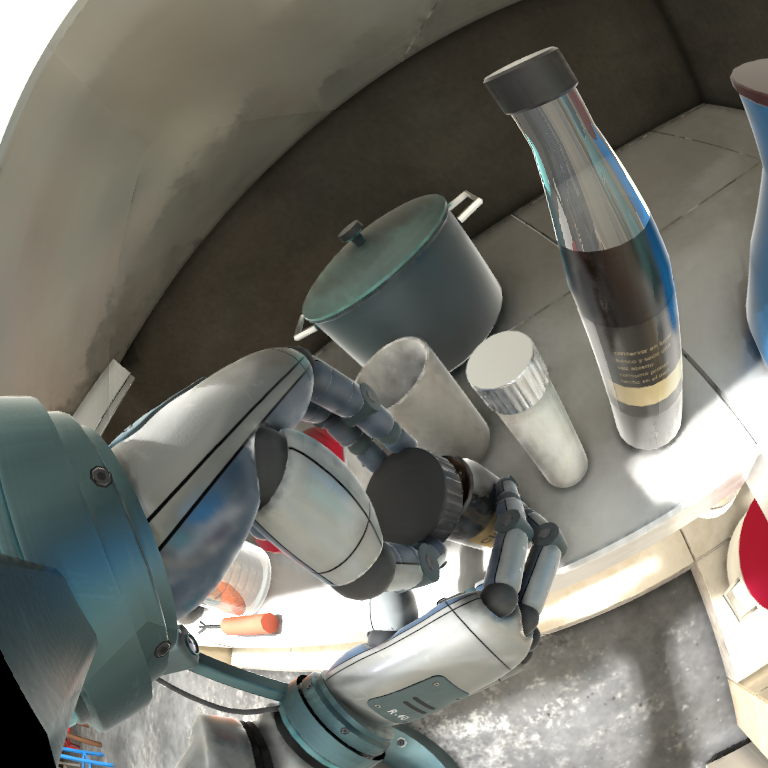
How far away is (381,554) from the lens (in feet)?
0.315

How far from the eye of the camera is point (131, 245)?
170 mm

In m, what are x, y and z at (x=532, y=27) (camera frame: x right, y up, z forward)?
(0.219, 0.526, 0.289)

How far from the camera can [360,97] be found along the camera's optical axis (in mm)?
376

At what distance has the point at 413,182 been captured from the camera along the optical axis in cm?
46.5

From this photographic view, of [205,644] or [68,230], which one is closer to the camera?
[68,230]

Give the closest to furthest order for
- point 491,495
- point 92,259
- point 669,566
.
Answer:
point 92,259
point 491,495
point 669,566

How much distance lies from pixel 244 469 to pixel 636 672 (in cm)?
74.0

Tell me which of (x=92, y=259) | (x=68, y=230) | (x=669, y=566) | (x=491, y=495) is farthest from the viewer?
(x=669, y=566)

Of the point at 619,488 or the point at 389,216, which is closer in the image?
the point at 619,488

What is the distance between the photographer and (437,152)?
0.435m

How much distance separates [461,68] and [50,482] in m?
0.580

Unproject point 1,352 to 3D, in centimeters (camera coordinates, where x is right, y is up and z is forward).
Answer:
(-15.0, 1.2, 7.8)

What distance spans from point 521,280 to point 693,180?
28.9 cm

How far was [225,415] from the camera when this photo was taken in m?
0.074

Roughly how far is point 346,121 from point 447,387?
0.417 metres

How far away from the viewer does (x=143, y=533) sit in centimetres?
4.4

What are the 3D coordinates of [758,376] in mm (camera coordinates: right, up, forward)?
(262, 5, 144)

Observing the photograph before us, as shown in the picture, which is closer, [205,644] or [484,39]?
[484,39]

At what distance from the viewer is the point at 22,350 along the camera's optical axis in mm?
99

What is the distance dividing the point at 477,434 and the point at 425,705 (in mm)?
199

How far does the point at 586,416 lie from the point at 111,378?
64.2cm

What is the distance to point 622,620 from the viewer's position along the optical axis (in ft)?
1.431
